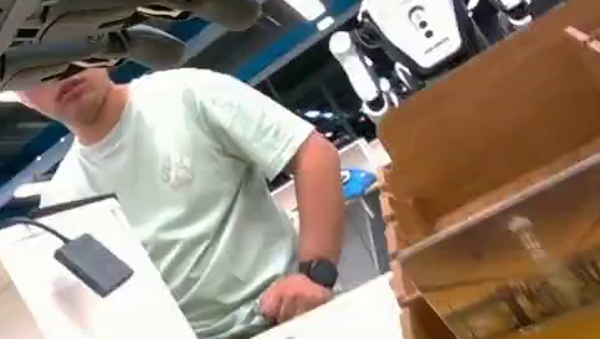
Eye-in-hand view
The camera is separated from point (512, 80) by 0.276 meters.
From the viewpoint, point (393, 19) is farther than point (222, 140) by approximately 1.347 meters.
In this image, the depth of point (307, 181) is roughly 0.931 meters.
